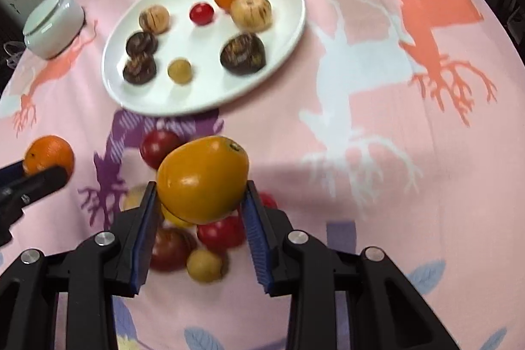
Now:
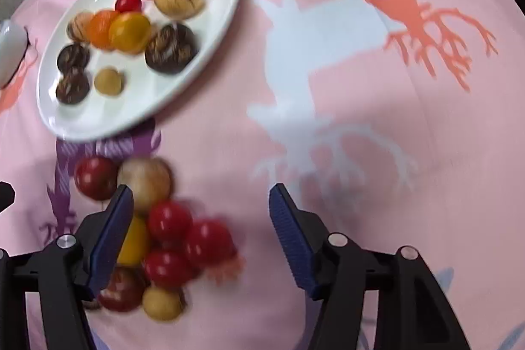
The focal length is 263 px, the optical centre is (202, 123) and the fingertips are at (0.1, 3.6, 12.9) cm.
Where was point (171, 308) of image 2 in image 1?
[214, 268]
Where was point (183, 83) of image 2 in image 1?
[251, 84]
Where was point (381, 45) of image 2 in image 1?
[407, 82]
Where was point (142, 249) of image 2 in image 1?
[198, 213]
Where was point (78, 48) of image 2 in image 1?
[149, 36]
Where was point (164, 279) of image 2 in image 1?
[212, 242]
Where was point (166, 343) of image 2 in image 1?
[196, 307]
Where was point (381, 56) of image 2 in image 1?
[405, 89]
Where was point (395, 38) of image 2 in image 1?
[418, 78]
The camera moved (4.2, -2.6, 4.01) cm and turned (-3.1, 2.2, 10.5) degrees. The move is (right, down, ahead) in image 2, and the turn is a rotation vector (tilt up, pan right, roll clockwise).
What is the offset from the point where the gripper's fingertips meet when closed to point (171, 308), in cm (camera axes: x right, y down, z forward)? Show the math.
Same point in image 1: (214, 268)
Lens distortion: too large to triangulate
Depth ~ 14.1 cm
Right of the camera ~ -2.1 cm
Down from the camera ~ 12.2 cm
From the fingertips = (right, down, depth) - fingertips = (-2.1, 12.2, 14.1) - (0.1, 3.6, 12.9) = (-2.2, 8.6, 1.2) cm
Between the fingers? no
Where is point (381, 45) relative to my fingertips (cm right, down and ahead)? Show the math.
Same point in image 1: (407, 82)
Lens distortion: too large to triangulate
Depth ~ 15.0 cm
Right of the camera ~ 12.8 cm
Down from the camera ~ -5.5 cm
From the fingertips = (right, down, depth) - fingertips = (12.8, -5.5, 15.0) - (0.1, 3.6, 12.9) = (12.7, -9.1, 2.1) cm
Between the fingers? no
